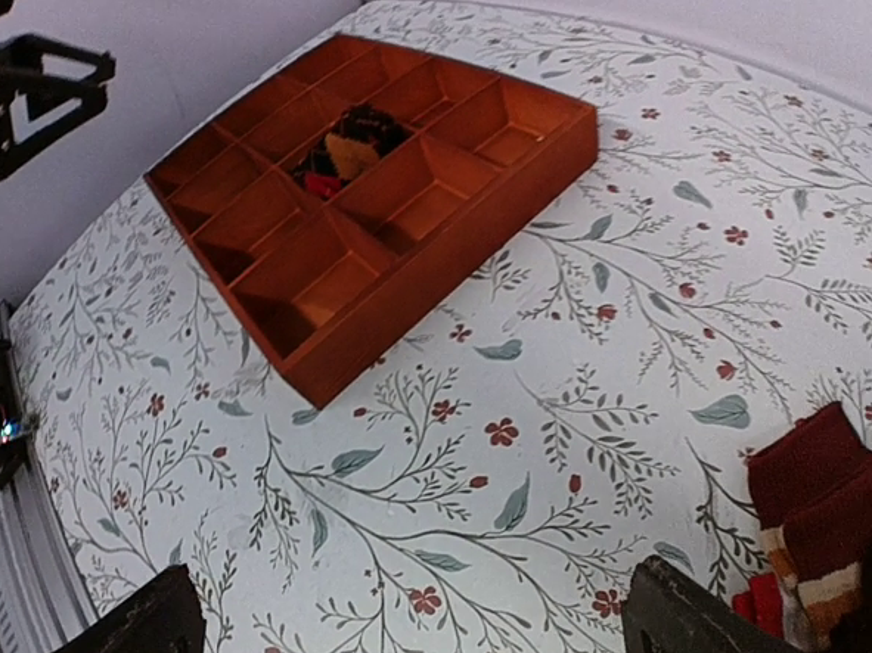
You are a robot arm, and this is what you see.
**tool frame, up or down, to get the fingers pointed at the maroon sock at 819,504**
down

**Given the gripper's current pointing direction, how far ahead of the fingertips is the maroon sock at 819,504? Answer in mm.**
54 mm

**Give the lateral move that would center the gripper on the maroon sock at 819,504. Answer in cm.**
18.4 cm to the right

